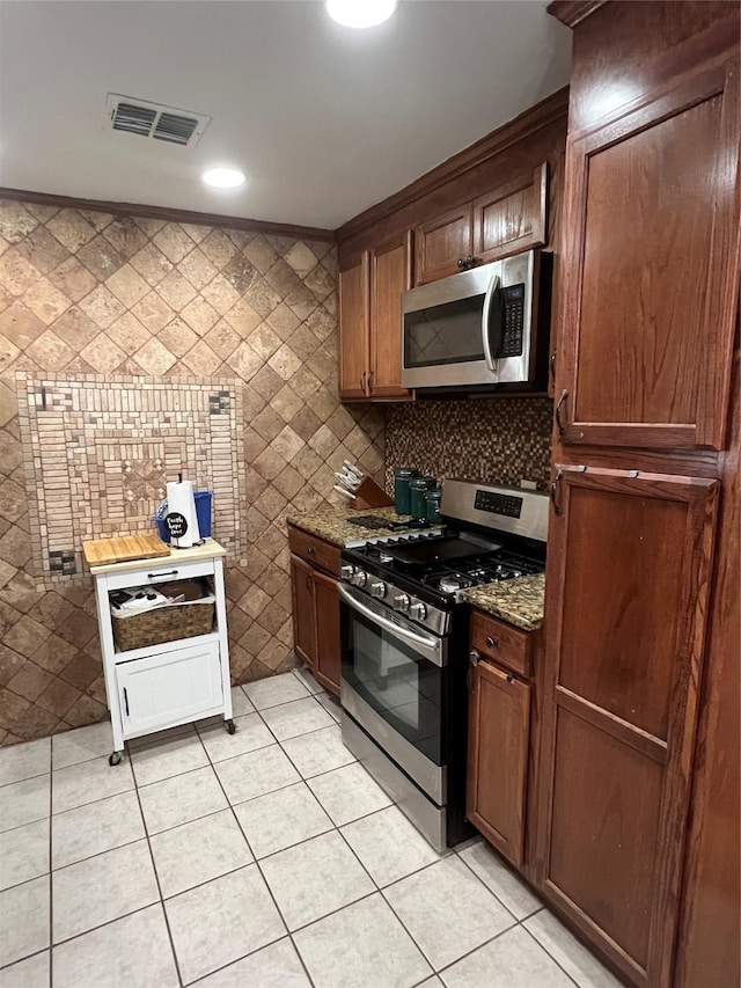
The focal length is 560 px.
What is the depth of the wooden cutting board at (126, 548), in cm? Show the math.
Endpoints: (83, 555), (167, 545)
True span: about 36.7 cm
Span in pixels = sqrt((167 - 83)^2 + (555 - 545)^2) = 85 px
Depth = focal length * true span / span in pixels = 560 * 36.7 / 85 = 241.8 cm
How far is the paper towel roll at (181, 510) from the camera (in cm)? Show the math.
Endpoints: (177, 482), (186, 549)
True span: about 31.1 cm
Span in pixels = sqrt((186 - 177)^2 + (549 - 482)^2) = 68 px
Depth = focal length * true span / span in pixels = 560 * 31.1 / 68 = 256.1 cm
